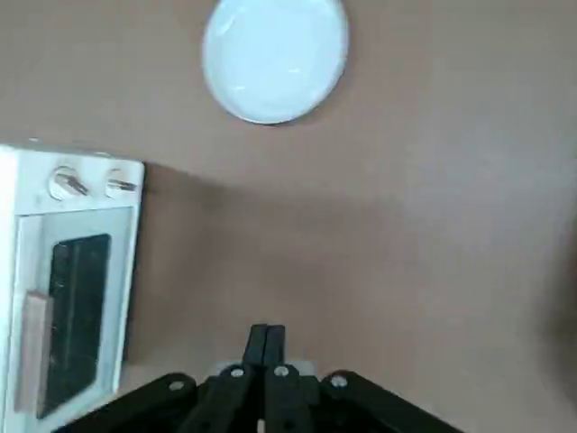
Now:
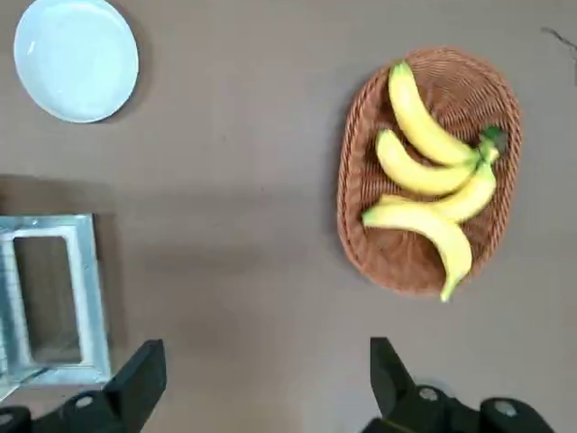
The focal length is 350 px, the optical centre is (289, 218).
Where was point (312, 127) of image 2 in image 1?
out of view
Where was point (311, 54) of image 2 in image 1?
out of view
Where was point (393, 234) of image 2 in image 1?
out of view
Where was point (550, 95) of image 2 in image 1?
out of view
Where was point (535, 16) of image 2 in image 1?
out of view
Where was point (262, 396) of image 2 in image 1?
out of view
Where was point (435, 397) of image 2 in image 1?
on the gripper
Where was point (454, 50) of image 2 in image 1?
out of view
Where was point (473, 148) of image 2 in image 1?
out of view
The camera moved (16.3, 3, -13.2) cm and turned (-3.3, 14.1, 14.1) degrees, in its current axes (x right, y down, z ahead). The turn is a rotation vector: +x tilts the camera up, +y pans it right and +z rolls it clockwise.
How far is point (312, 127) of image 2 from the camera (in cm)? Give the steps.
Same point in image 1: out of view, so can't triangulate
Depth by eye ≈ 53.3 cm
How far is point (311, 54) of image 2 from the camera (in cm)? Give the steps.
Same point in image 1: out of view, so can't triangulate
Depth by eye ≈ 51.3 cm
